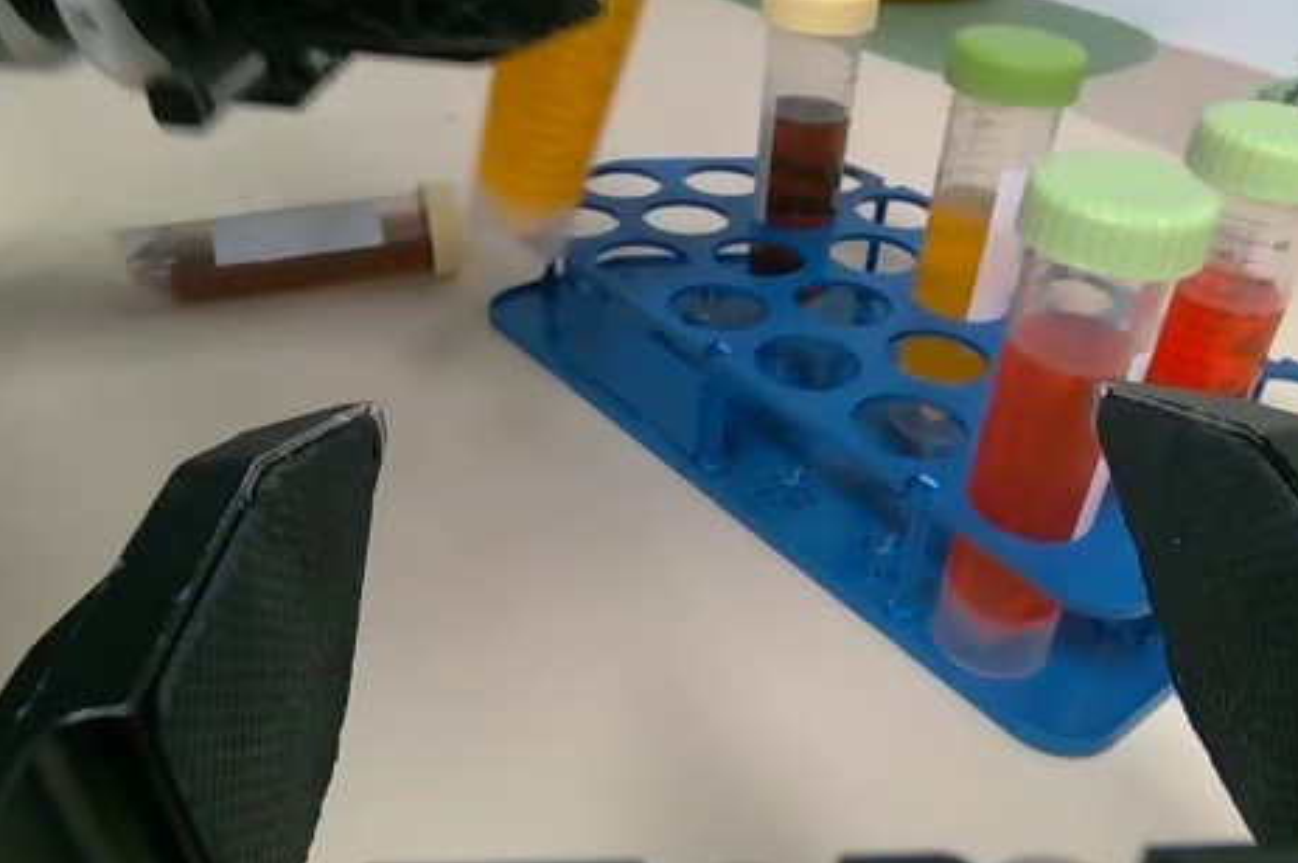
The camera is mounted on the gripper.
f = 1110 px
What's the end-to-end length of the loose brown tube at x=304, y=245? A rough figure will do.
~108mm
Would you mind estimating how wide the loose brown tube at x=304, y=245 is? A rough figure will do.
~28mm
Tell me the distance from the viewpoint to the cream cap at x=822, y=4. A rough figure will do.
~312mm
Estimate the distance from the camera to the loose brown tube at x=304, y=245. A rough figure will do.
~376mm
